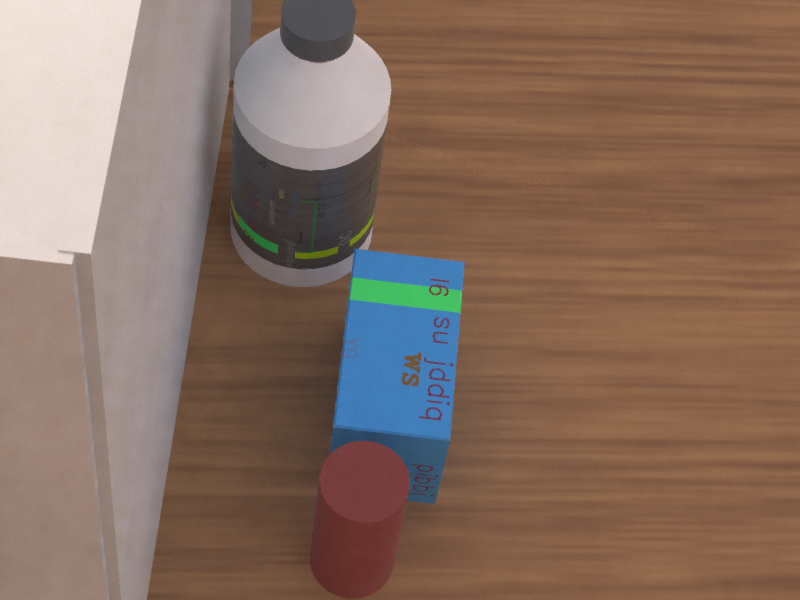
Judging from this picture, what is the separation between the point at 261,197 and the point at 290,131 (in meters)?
0.051

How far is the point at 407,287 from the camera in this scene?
80.6 cm

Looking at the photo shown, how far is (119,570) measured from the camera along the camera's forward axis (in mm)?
655

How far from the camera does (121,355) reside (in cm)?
58.4

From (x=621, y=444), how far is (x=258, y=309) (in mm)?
174

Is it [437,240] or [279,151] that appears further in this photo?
[437,240]

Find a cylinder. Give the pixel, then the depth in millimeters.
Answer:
(358, 518), 731 millimeters

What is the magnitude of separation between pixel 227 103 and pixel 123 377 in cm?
34.8

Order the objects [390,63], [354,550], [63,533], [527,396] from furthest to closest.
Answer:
[390,63]
[527,396]
[354,550]
[63,533]

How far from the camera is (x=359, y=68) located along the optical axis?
2.559 feet

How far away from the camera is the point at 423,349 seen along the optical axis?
2.593 feet

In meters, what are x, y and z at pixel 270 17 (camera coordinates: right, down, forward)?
(-0.065, -0.142, 0.955)

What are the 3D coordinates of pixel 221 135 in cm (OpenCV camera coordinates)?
(-8.6, -7.9, 91.3)

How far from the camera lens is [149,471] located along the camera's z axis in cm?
72.9

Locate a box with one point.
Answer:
(401, 361)

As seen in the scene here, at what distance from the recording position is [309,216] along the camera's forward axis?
0.824m

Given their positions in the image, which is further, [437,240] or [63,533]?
[437,240]

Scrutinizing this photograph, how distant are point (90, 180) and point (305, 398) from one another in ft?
1.163

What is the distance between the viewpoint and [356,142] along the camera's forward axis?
789 mm
